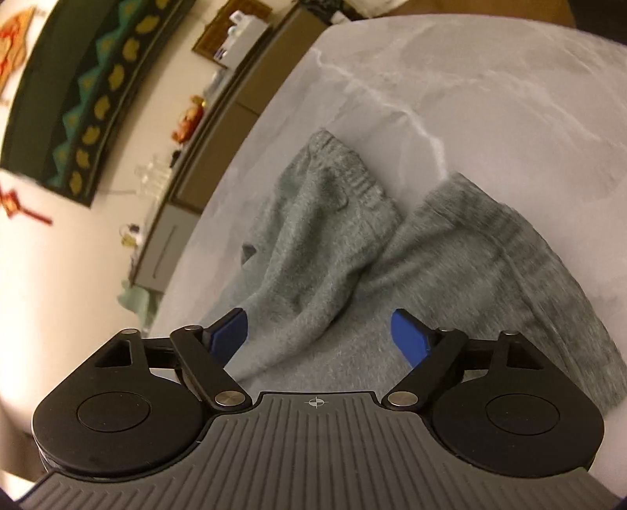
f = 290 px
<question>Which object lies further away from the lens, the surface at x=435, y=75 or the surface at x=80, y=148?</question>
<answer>surface at x=80, y=148</answer>
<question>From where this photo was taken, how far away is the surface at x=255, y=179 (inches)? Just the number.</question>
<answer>15.7</answer>
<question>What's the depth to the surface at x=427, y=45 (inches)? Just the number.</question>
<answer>8.3</answer>
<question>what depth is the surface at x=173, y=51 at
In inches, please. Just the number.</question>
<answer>47.5</answer>
